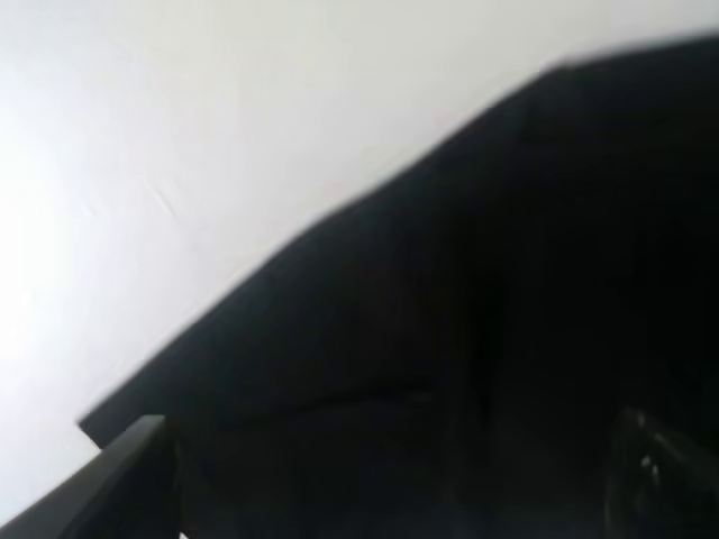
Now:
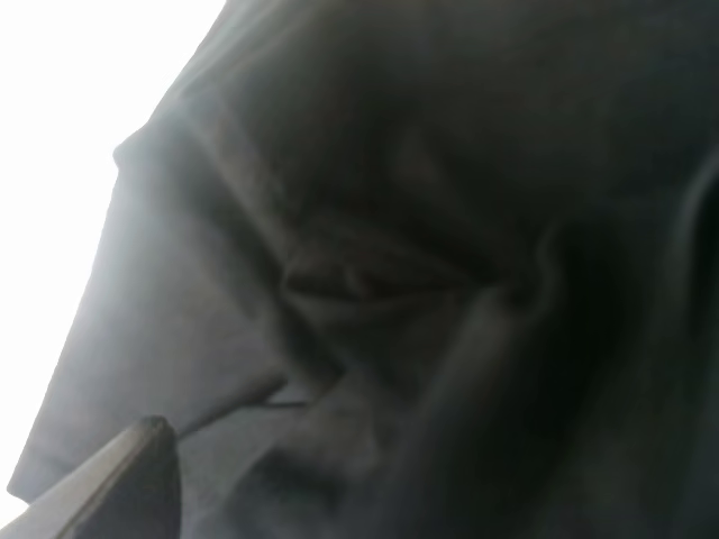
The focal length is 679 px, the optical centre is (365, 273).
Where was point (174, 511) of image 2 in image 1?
on the gripper
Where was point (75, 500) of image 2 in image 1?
on the gripper
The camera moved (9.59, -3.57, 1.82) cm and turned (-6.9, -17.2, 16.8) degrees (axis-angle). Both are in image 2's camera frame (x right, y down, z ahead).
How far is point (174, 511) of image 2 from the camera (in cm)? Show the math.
In image 1: it moves with the camera, so can't triangulate
Depth by eye ≈ 12.0 cm
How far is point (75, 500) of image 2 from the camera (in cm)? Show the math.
In image 1: it moves with the camera, so can't triangulate
Depth by eye ≈ 9.2 cm
